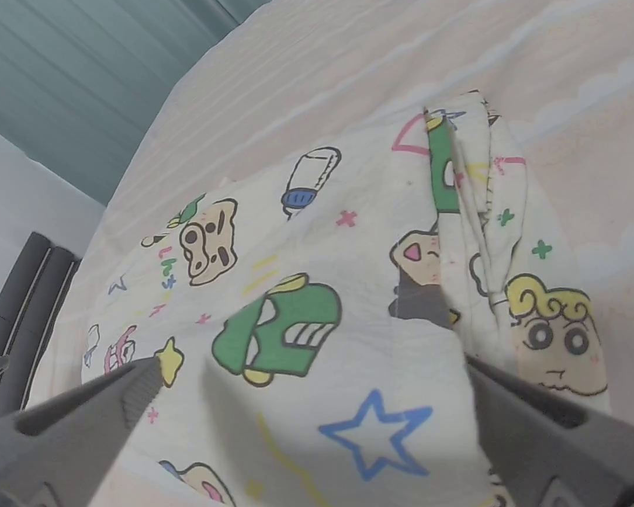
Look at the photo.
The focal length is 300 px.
(1) Estimate the extra distance from the camera to pixel (119, 315) compared with pixel (410, 191). (in mm) Roughly is fine. Answer in JSON.
Solution: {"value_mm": 62}
(2) When you look at this picture and think about how far things are from the camera, which would you say is nearer, pixel (108, 77) or pixel (464, 101)? Answer in JSON.
Solution: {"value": "pixel (464, 101)"}
(3) Please report the distance between the lens and pixel (180, 66). (in mm) Roughly is fine. Answer in JSON.
Solution: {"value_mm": 1256}
(4) Please tell me the depth of pixel (531, 262) as seen from the camera. (in mm) Roughly is fine. Answer in JSON.
Solution: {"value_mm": 100}
(5) Estimate the distance between the camera and pixel (132, 69). (in mm) Roughly is fine. Answer in JSON.
Solution: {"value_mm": 1215}
(6) I'm wondering how far pixel (410, 191) is from pixel (132, 69). (in mm) Roughly is fine. Answer in JSON.
Solution: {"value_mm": 1748}
(7) Please give distance of pixel (180, 66) from pixel (531, 262). (in mm) Roughly is fine. Answer in JSON.
Solution: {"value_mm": 1678}
(8) Measure how far pixel (108, 77) and pixel (464, 101) are from each other. (in mm) Roughly is fine. Answer in JSON.
Solution: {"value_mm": 1816}
